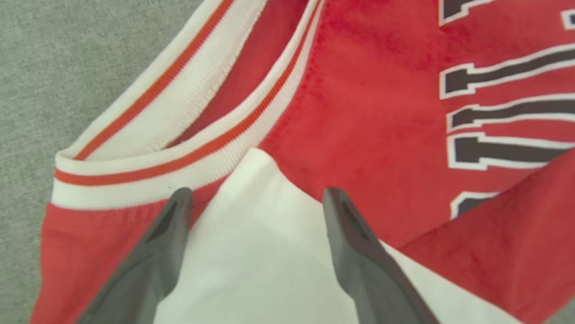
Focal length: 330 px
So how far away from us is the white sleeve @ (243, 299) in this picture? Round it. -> 11 centimetres
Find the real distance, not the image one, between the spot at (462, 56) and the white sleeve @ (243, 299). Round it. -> 12 centimetres
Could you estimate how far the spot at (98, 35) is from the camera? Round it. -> 11 centimetres
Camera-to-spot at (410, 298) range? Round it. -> 7 centimetres
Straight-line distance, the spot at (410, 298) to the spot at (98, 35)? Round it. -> 13 centimetres
